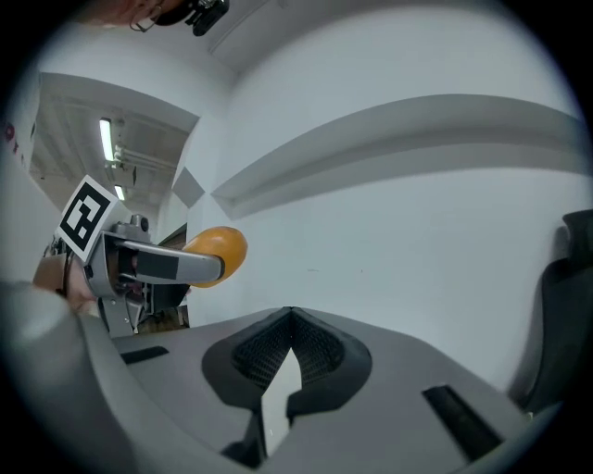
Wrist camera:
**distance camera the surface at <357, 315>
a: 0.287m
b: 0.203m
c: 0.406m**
c

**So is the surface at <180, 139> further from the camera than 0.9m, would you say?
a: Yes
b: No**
a

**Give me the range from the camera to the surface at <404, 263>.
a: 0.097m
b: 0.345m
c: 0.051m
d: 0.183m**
b

